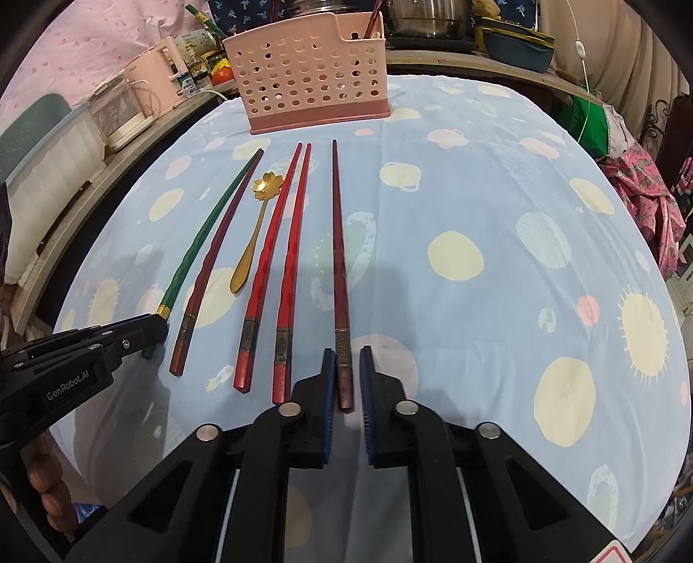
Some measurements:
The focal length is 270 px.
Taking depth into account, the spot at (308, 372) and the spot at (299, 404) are 48mm apart.
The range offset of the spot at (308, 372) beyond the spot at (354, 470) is 28mm.
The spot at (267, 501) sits 43mm from the camera.
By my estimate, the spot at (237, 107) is 406mm from the camera.
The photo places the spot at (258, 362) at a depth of 131mm.
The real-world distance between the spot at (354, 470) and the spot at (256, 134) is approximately 366mm.
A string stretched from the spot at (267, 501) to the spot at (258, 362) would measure 93mm.
